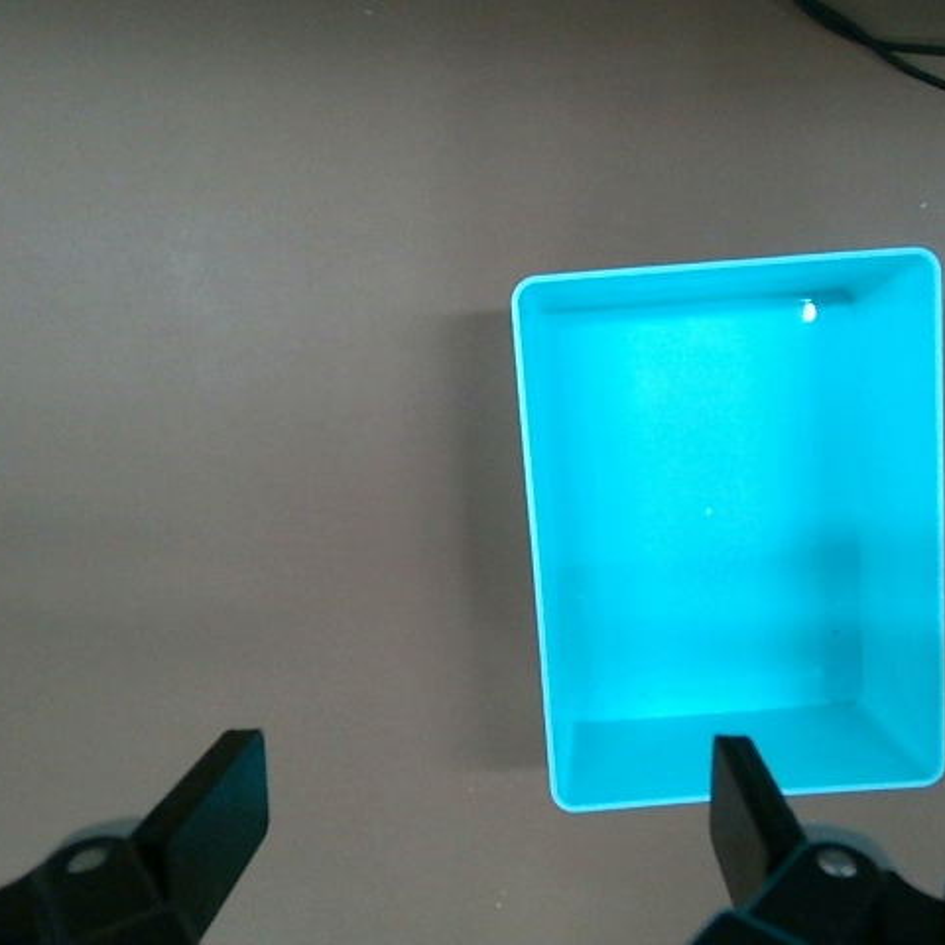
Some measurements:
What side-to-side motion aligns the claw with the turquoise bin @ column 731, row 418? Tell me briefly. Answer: Best guess: 14.2 cm right.
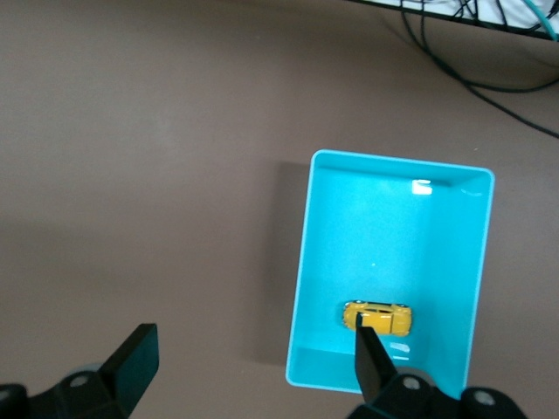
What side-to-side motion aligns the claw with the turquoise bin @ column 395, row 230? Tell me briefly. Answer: Best guess: 19.5 cm right.
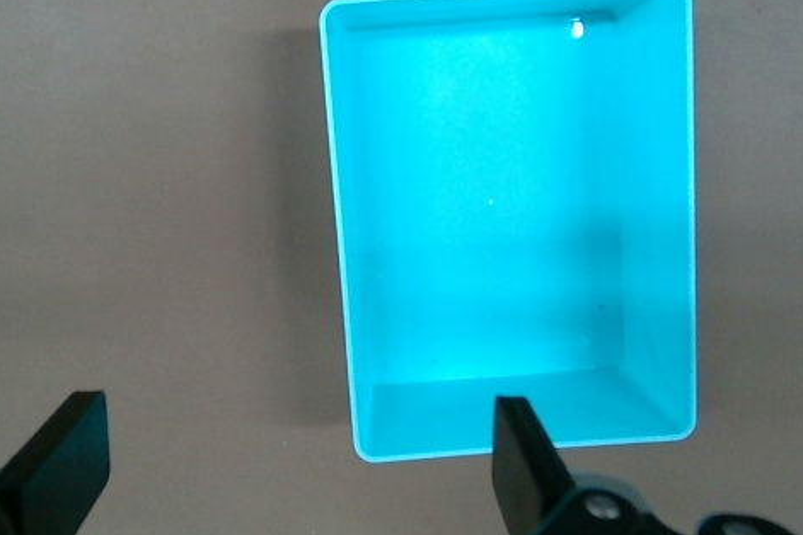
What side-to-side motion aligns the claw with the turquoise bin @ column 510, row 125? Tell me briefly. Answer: Best guess: 14.2 cm right.
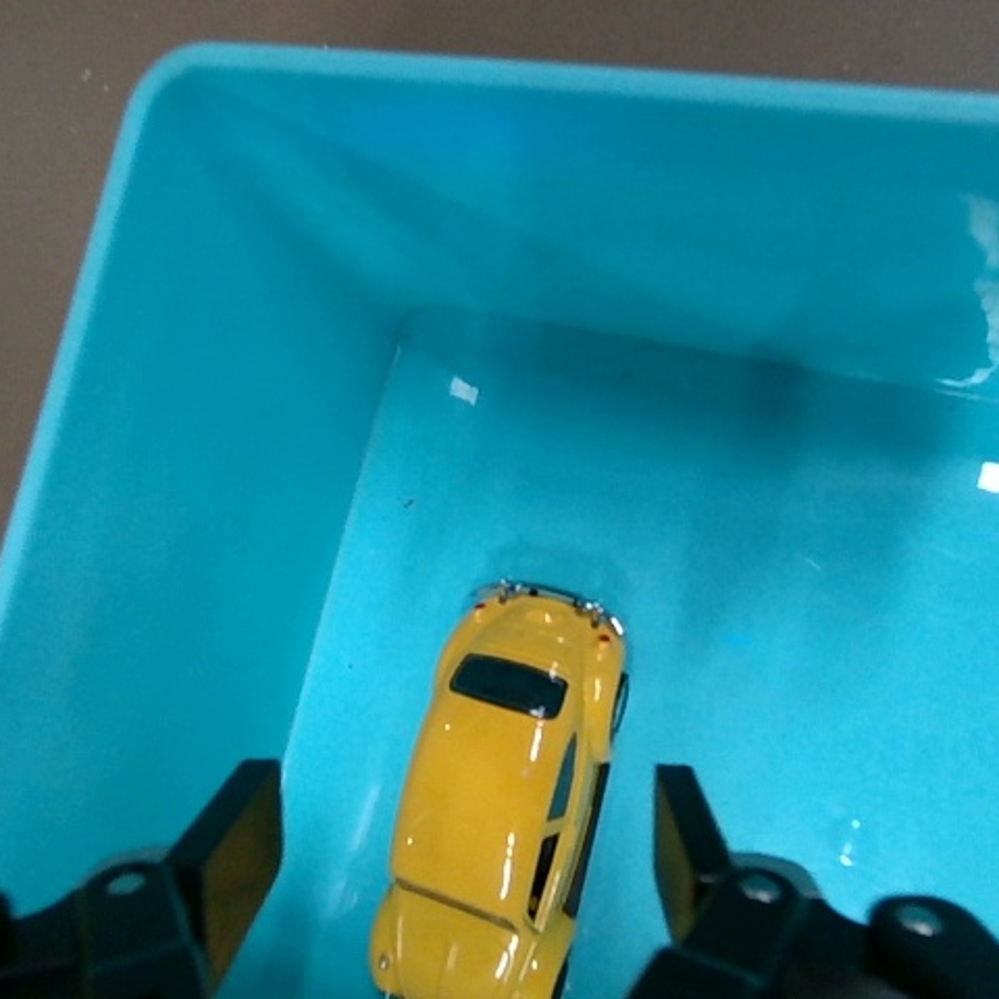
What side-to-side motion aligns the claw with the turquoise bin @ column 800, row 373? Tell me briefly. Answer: Best guess: 8.0 cm right.
